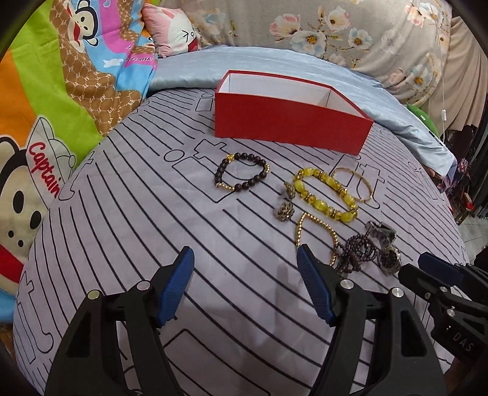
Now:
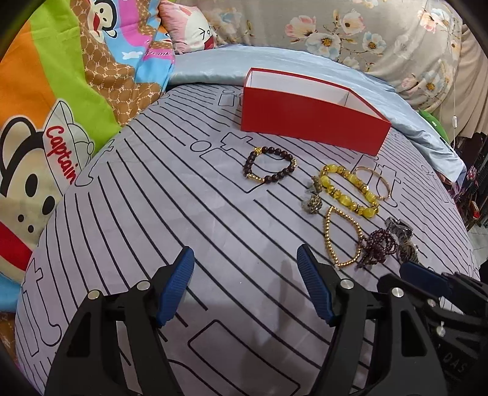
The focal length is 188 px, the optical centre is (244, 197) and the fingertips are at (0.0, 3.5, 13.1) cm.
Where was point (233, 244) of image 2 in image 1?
[201, 256]
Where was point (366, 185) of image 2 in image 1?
[344, 188]
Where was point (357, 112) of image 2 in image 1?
[335, 112]
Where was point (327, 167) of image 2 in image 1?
[302, 171]
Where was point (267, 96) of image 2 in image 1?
[238, 101]
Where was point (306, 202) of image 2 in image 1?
[277, 209]
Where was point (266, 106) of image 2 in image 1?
[239, 111]
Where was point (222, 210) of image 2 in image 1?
[191, 222]
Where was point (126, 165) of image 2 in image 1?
[103, 178]
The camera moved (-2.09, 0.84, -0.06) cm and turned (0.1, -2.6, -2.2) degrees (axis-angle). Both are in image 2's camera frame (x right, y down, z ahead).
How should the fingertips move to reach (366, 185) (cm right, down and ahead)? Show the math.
In image 1: (344, 188)
Lens distortion: too large to triangulate
Depth by eye: about 19.0 cm
Right of the camera: about 14.6 cm
Down from the camera: about -1.4 cm
Offset = (right, down, depth) - fingertips = (14.6, -1.4, 19.0) - (0.0, 3.5, 13.1) = (14.6, -4.9, 5.9) cm
Is that point where the fingertips would close? no
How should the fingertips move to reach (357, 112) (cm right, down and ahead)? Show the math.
In image 1: (335, 112)
Lens distortion: too large to triangulate
Depth by eye: about 20.3 cm
Right of the camera: about 15.5 cm
Down from the camera: about -11.7 cm
Offset = (right, down, depth) - fingertips = (15.5, -11.7, 20.3) - (0.0, 3.5, 13.1) = (15.5, -15.2, 7.2) cm
Is that point where the fingertips would close? no
